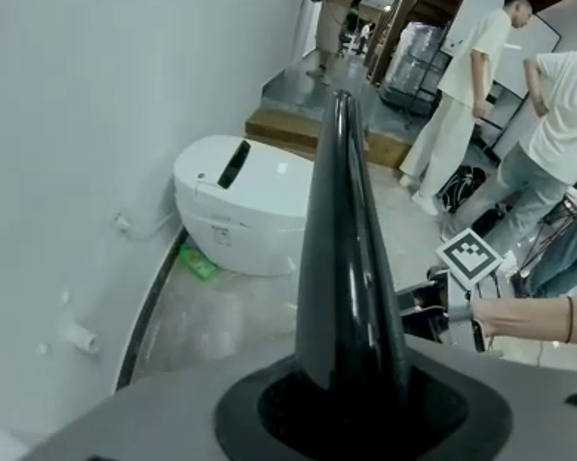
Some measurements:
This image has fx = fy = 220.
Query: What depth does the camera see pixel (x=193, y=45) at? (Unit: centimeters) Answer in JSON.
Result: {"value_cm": 75.4}
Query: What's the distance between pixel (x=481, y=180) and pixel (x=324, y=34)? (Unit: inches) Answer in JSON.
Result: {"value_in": 98.5}
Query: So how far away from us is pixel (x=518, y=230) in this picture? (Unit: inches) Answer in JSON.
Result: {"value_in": 32.9}
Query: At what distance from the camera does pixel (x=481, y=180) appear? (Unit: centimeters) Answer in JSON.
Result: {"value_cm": 135.4}
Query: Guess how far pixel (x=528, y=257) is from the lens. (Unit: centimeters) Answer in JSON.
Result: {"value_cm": 120.8}
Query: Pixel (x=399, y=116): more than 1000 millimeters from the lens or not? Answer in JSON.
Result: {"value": true}
